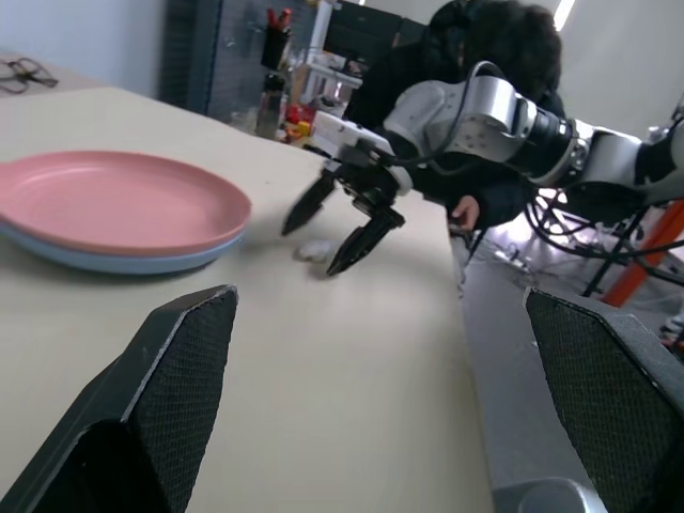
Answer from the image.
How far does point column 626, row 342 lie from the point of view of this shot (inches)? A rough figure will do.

Point column 626, row 342 sits about 3 in away.

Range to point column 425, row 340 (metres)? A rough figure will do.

Looks like 0.36 m.

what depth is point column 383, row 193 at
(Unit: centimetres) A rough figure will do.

Roughly 38 cm from the viewpoint.

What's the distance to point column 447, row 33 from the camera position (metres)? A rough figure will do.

Point column 447, row 33 sits about 0.95 m away.

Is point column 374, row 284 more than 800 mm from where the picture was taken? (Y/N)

N

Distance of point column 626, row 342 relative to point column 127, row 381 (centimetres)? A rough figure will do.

Just about 8 cm.

